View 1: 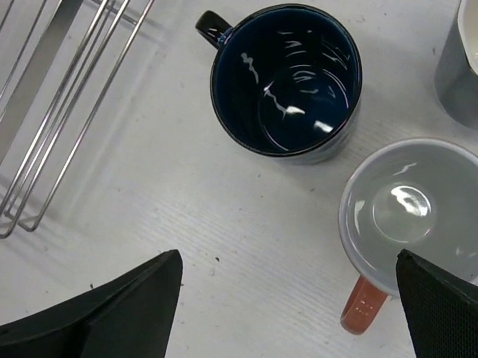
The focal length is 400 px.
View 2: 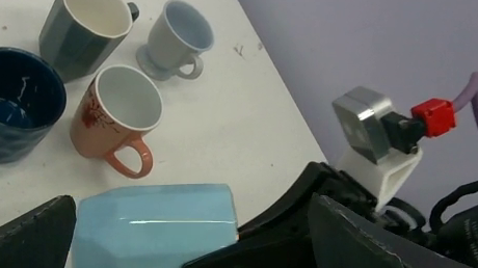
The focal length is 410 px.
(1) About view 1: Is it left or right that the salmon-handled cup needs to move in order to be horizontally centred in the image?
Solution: left
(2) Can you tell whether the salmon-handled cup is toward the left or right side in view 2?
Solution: left
